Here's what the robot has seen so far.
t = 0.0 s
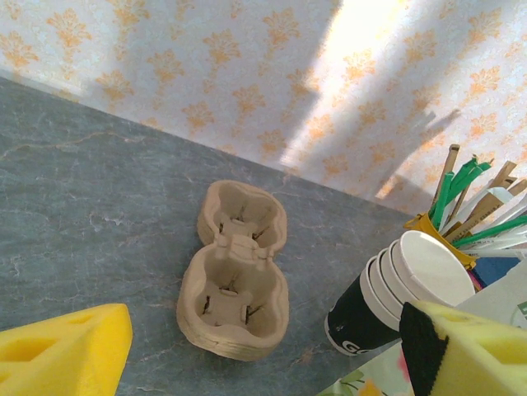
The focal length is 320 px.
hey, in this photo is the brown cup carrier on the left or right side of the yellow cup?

left

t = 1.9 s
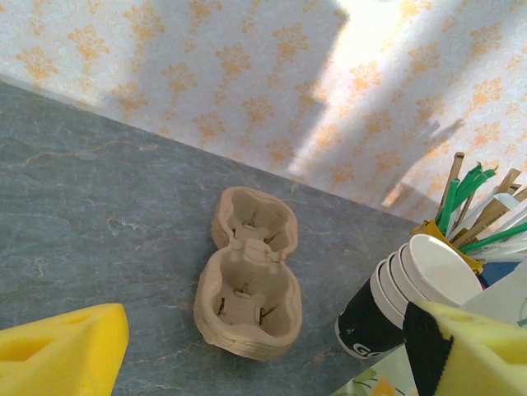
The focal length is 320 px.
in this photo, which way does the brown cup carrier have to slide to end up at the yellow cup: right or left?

right

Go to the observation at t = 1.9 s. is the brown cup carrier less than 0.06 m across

no

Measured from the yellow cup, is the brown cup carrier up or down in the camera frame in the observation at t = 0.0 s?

down

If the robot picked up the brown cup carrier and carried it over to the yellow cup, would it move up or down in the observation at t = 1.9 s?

up

